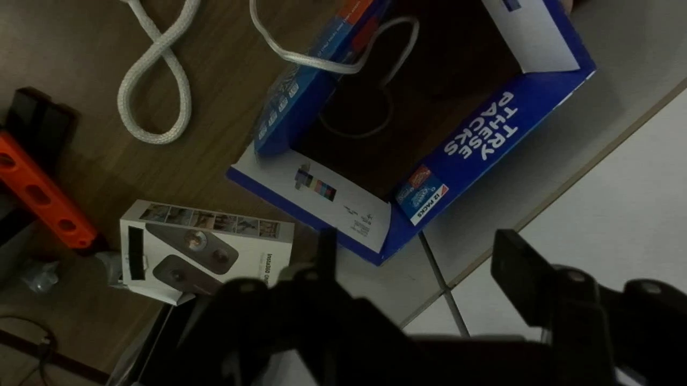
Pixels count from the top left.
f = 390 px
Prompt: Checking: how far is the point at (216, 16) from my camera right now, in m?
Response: Close to 0.474m.

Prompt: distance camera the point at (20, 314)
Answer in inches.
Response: 26.4in, roughly.

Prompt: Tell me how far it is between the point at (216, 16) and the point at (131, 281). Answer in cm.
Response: It's about 39.1cm.

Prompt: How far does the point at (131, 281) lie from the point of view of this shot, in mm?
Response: It's roughly 576mm from the lens.

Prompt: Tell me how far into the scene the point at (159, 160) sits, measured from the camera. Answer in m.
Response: It's roughly 0.555m from the lens.

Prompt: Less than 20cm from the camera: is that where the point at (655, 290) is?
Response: Yes.

